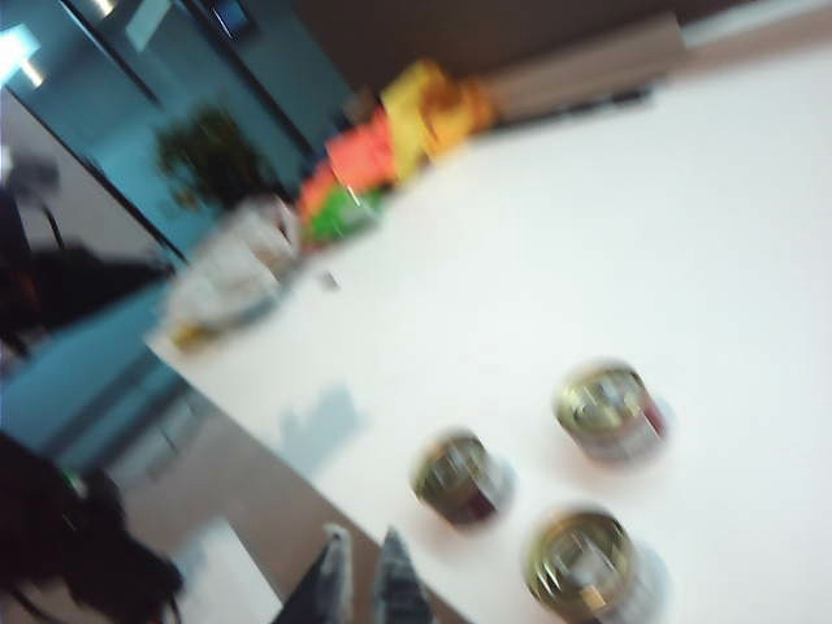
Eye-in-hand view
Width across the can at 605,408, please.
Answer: A grasp on the can at 605,408 requires a jaw opening of about 50 mm.
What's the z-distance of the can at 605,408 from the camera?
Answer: Relative to the camera, the can at 605,408 sits at a depth of 344 mm.
